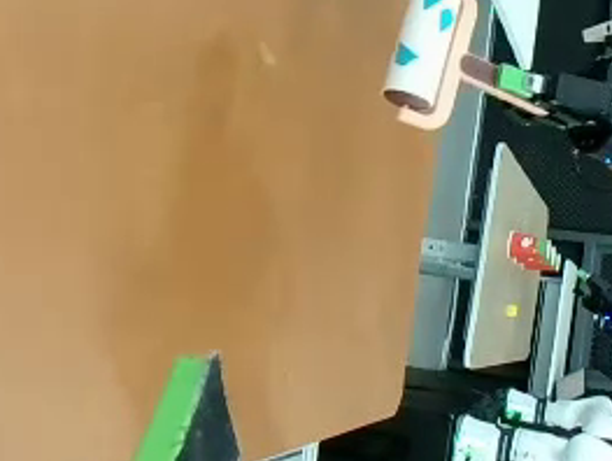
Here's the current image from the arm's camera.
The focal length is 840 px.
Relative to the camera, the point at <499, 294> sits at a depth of 217.8cm.
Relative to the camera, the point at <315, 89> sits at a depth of 83.8cm.
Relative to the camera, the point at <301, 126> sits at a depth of 81.9cm.
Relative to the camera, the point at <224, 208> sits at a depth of 70.2cm.
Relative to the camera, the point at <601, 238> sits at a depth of 383.0cm.
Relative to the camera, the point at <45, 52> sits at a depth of 47.0cm.
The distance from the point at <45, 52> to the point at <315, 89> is 40.5cm.
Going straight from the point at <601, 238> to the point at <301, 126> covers 332.4cm.
